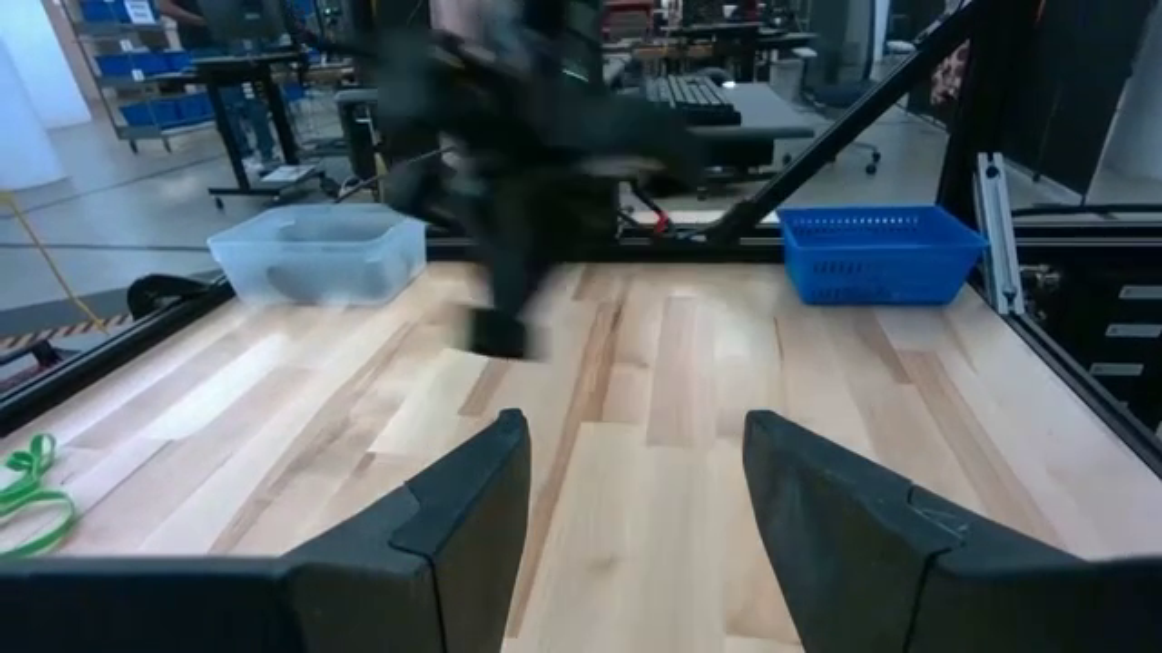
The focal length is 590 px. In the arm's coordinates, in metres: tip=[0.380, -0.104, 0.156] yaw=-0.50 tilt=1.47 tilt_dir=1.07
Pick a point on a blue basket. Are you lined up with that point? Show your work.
Blue basket: at (874, 254)
Where the gripper would land, going straight down: below the picture
Offset right in the picture ~ 0.223 m
Offset up in the picture ~ 0.367 m
Picture right, in the arm's axes = (cos(yaw), sin(yaw)) = (cos(-0.50), sin(-0.50)) = (0.878, -0.479)
Picture up, in the arm's axes = (-sin(yaw), cos(yaw)) = (0.479, 0.878)
Move = offset right * picture right + offset up * picture up = 0.223 * (0.878, -0.479) + 0.367 * (0.479, 0.878) = (0.372, 0.215) m
Target = tip + move = (0.380, -0.104) + (0.372, 0.215) = (0.752, 0.111) m
Length of the move = sqrt(0.372**2 + 0.215**2) = 0.430 m
Lined up (within 0.02 m)? 0.430 >= 0.02, so no
